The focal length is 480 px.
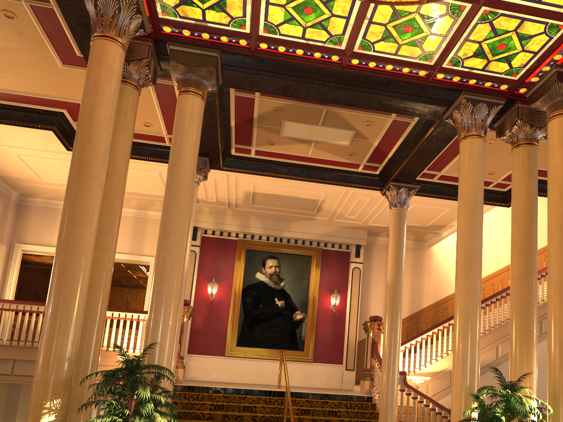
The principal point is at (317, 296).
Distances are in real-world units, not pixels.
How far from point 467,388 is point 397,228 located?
4448mm

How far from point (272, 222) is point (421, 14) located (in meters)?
8.82

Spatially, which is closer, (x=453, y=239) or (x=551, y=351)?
(x=551, y=351)

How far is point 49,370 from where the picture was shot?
4.59m

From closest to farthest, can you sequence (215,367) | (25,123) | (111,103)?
1. (111,103)
2. (25,123)
3. (215,367)

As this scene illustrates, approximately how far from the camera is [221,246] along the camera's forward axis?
14.1m

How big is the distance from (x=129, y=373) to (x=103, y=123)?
105 inches

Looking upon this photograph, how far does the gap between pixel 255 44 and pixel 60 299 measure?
4.09 meters

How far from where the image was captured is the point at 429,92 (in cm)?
696

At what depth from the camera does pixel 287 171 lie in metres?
9.98

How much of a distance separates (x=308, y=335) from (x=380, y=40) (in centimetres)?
913

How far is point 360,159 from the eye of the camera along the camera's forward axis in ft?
31.3

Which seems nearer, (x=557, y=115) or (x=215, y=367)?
(x=557, y=115)

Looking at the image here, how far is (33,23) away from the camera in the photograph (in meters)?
6.28

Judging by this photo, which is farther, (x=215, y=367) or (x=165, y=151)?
(x=215, y=367)

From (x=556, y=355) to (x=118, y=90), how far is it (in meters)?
5.87

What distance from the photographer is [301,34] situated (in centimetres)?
613

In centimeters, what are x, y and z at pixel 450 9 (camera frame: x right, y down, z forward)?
(148, -333, 555)

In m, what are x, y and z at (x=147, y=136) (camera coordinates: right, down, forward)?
(-3.35, -3.07, 9.19)

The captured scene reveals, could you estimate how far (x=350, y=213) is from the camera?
13.1 m

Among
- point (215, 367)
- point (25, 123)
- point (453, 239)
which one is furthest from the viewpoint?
point (453, 239)

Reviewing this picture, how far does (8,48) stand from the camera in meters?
6.82

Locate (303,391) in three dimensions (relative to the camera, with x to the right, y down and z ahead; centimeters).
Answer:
(-31, 204, 1022)
